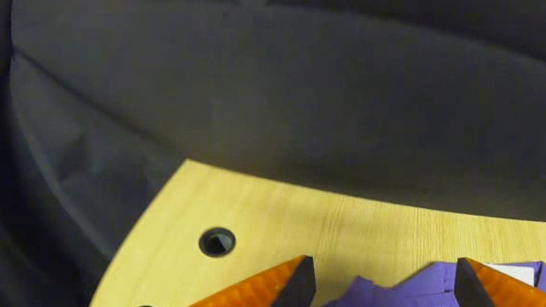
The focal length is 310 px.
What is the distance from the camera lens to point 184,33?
0.24 meters

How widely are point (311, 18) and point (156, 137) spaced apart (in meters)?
0.33

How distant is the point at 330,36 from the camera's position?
192 millimetres

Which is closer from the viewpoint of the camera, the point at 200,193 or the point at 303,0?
the point at 303,0

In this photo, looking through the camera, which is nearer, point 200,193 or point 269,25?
point 269,25

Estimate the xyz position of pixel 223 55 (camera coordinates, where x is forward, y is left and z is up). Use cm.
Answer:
(24.5, 4.8, 9.2)

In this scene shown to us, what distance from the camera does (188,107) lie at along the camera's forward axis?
0.33m

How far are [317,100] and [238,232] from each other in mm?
282

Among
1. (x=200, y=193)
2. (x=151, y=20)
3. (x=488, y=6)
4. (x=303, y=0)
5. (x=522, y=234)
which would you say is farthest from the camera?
(x=200, y=193)

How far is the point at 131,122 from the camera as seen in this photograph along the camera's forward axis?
429mm

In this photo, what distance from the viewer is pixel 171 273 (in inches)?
15.39

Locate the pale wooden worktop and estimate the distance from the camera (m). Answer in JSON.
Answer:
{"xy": [370, 232], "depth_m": 0.403}

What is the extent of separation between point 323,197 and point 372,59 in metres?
0.30

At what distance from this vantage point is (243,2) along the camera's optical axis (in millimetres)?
190

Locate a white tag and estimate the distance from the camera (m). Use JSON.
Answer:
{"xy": [522, 270], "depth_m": 0.287}

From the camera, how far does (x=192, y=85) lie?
296 mm

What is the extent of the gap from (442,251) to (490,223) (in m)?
0.10

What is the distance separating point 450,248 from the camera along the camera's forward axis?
353mm

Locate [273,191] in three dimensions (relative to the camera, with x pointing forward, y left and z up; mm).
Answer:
(483, 2, -68)
